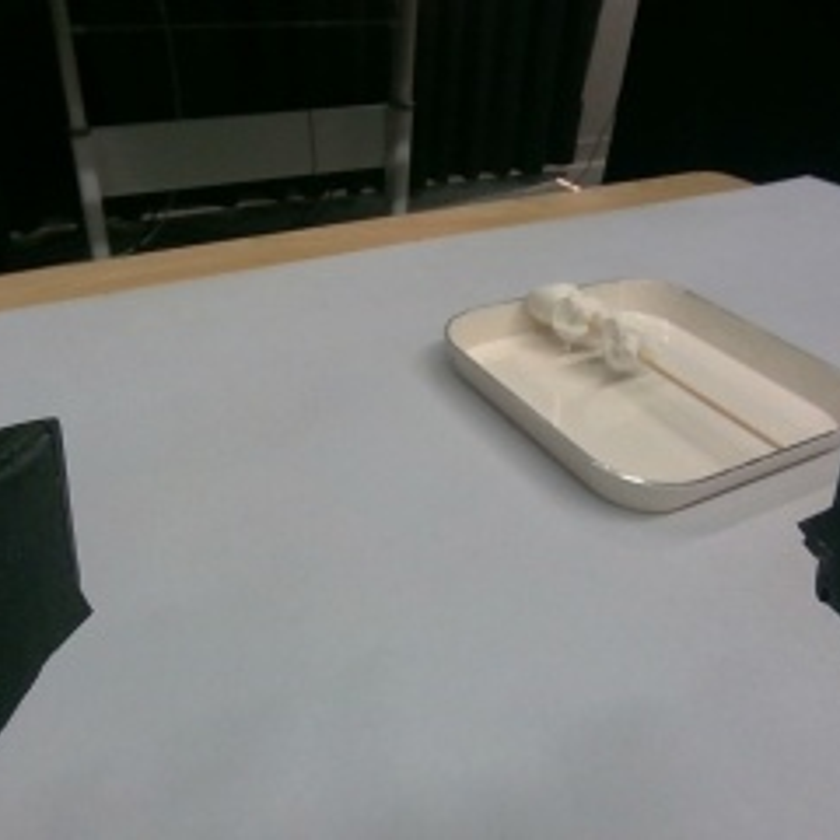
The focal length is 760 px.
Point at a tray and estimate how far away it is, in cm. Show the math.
Position in the image: (736, 407)
Opposite edges: (485, 309), (782, 465)
Size in the image = √((782 − 485)² + (465 − 309)²) = 335 px
True size ≈ 15.5 cm
Distance = focal length × true size / size in the image = 760 × 15.5 / 335 = 35.2 cm
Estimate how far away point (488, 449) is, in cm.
31.7
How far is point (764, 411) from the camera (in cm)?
34.3
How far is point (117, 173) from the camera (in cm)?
170.3
